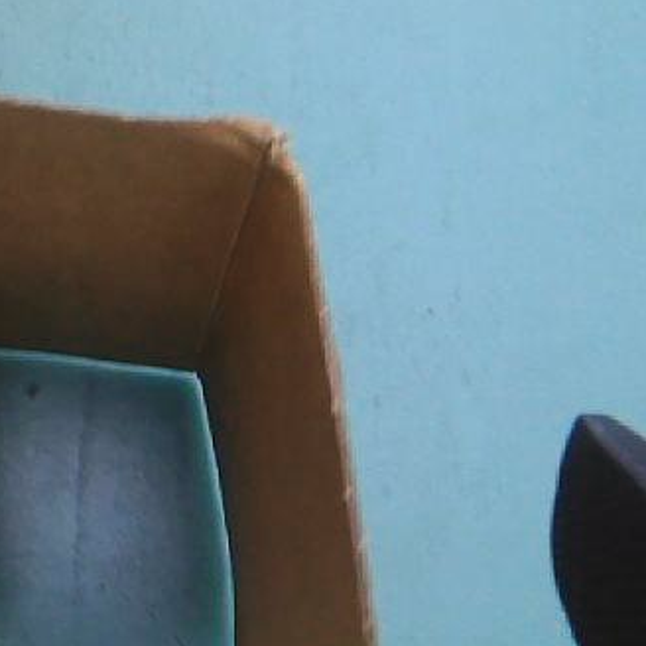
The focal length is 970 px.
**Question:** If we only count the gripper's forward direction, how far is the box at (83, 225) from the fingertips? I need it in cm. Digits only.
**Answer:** 13.9

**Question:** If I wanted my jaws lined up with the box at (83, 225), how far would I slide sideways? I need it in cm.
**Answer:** left by 4.3

